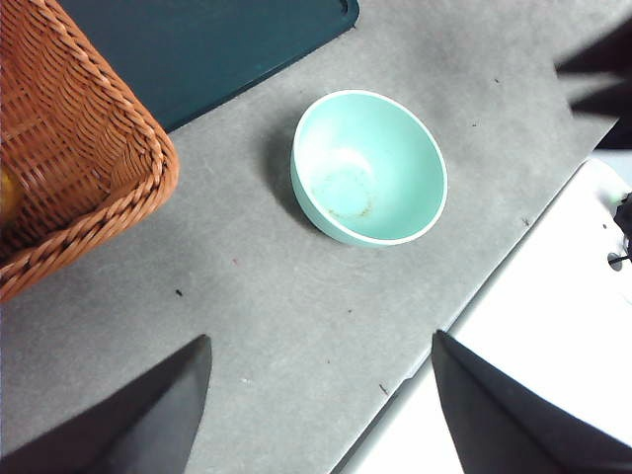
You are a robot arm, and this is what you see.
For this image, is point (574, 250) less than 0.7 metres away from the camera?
yes
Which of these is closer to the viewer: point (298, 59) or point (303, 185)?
point (303, 185)
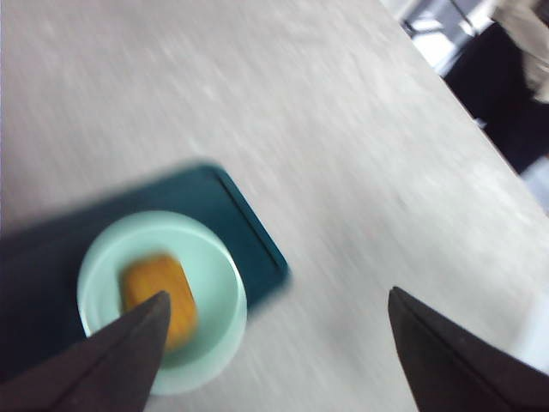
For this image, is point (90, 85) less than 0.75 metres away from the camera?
yes
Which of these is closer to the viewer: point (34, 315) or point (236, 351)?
point (34, 315)
